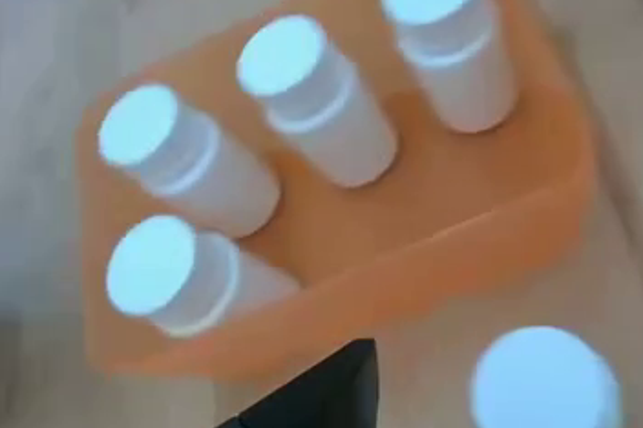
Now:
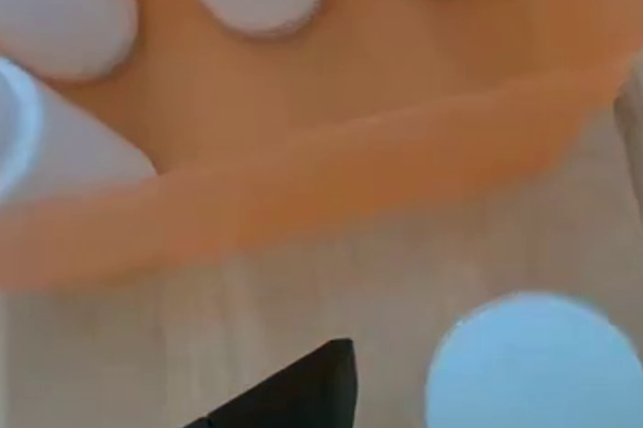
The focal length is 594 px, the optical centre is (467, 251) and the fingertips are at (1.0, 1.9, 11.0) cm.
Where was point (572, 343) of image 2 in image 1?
[550, 354]
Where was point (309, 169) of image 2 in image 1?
[395, 272]
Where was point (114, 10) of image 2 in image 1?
[268, 188]
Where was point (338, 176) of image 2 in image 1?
[415, 274]
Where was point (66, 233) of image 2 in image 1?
[256, 333]
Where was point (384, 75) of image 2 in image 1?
[443, 199]
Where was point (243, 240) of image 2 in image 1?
[361, 326]
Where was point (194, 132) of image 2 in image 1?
[322, 258]
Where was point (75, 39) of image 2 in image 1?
[247, 211]
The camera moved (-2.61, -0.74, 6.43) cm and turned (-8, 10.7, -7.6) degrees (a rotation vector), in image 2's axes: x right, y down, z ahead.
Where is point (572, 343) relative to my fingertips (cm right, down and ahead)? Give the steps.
Match in image 1: (550, 354)
Lens distortion: small
Without the rotation = (550, 354) rotated by (8, -10.7, 7.6) degrees = (430, 272)
Shift in x = 430 − 572 = -142 px
Pixels from centre = 430 − 467 = -37 px
Depth = (focal length × move right − pixels from centre × move ahead) ÷ shift = (594 × (-2.61) − (-37) × 6.43) ÷ (-142) = (-1550.34 − (-237.91)) ÷ (-142) = -1312.43 ÷ (-142) = 9.2 cm
Right of the camera = (x − centre x) × depth ÷ focal length = (572 − 467) × 9.2 ÷ 594 = 1.6 cm
Down from the camera = (y − centre y) × depth ÷ focal length = (343 − 251) × 9.2 ÷ 594 = 1.4 cm
From the fingertips = (right, down, depth) − fingertips = (1.6, 1.4, 9.2) − (1.0, 1.9, 11.0) = (0.6, -0.5, -1.8) cm
Between the fingers? maybe
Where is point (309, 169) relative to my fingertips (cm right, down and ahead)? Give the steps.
Match in image 1: (395, 272)
Lens distortion: small
Without the rotation = (395, 272) rotated by (8, -10.7, 7.6) degrees = (281, 170)
Shift in x = 281 − 309 = -28 px
Pixels from centre = 281 − 467 = -186 px
Depth = (focal length × move right − pixels from centre × move ahead) ÷ shift = (594 × (-2.61) − (-186) × 6.43) ÷ (-28) = (-1550.34 − (-1195.98)) ÷ (-28) = -354.36 ÷ (-28) = 12.7 cm
Right of the camera = (x − centre x) × depth ÷ focal length = (309 − 467) × 12.7 ÷ 594 = -3.4 cm
Down from the camera = (y − centre y) × depth ÷ focal length = (169 − 251) × 12.7 ÷ 594 = -1.8 cm
From the fingertips = (right, down, depth) − fingertips = (-3.4, -1.8, 12.7) − (1.0, 1.9, 11.0) = (-4.4, -3.7, 1.7) cm
Between the fingers? no
